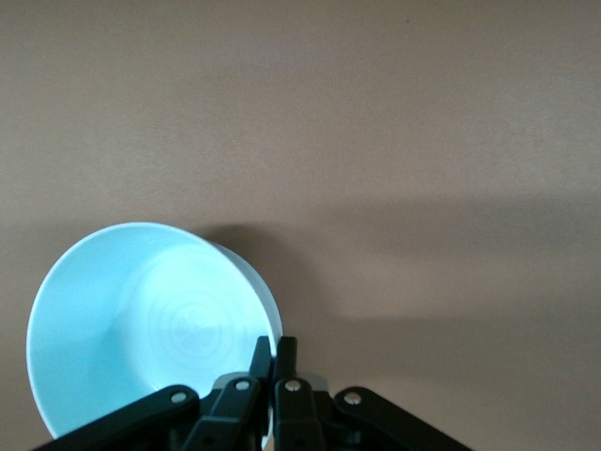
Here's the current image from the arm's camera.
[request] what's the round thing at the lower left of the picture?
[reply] light blue cup or bowl
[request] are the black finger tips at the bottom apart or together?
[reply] together, nearly closed
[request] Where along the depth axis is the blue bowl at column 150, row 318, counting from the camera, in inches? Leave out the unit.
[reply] 8.0
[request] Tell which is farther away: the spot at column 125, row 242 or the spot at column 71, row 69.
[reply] spot at column 71, row 69
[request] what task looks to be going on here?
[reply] The gripper seems to be picking up or placing a light blue cup by its rim.
